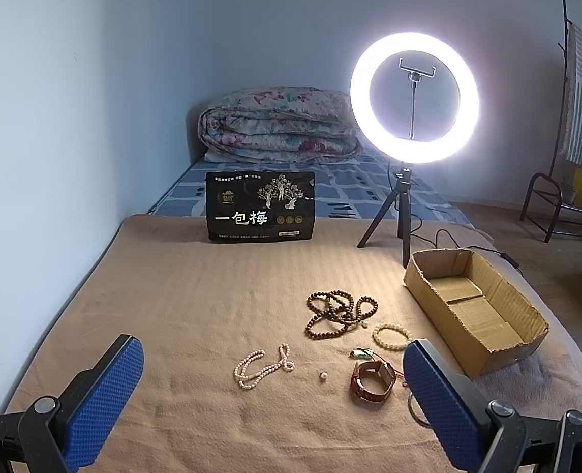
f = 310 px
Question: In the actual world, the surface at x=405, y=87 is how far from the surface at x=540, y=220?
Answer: 2.051m

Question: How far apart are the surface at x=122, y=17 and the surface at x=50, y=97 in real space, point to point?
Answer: 0.358m

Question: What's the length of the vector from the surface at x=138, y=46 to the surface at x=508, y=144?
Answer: 2.248m

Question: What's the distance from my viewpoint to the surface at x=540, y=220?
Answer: 1.771m

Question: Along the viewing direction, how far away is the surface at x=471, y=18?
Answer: 1.358m

